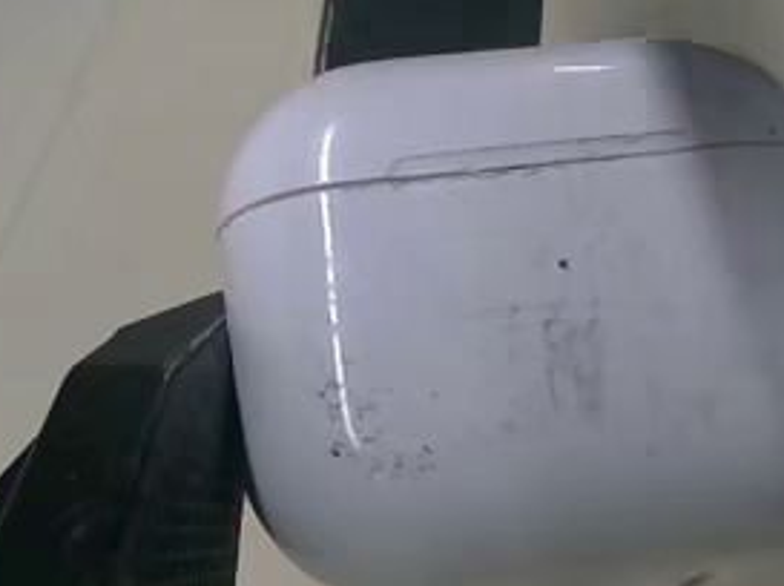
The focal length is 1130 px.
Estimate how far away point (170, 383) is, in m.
0.079
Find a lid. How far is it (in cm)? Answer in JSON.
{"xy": [549, 104], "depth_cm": 8.9}
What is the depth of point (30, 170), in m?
0.424
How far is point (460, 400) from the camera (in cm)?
8.1
